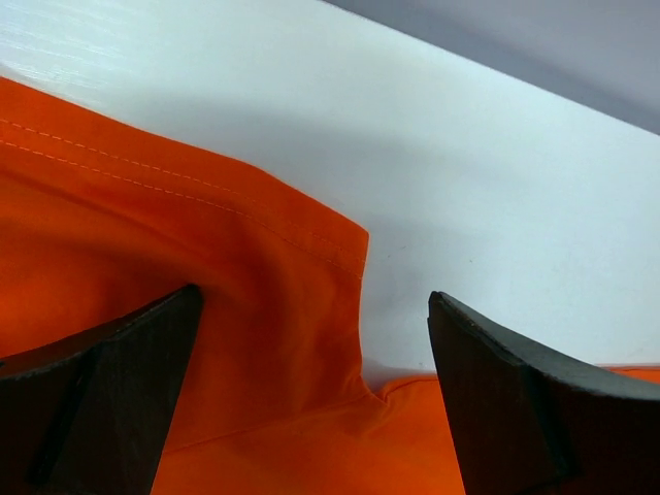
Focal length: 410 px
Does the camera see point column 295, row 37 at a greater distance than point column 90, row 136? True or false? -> True.
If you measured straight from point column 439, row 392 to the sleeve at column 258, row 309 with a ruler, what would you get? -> 0.112 metres
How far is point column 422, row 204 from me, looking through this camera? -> Around 0.196 metres.
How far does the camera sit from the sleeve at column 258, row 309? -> I'd estimate 0.159 metres.
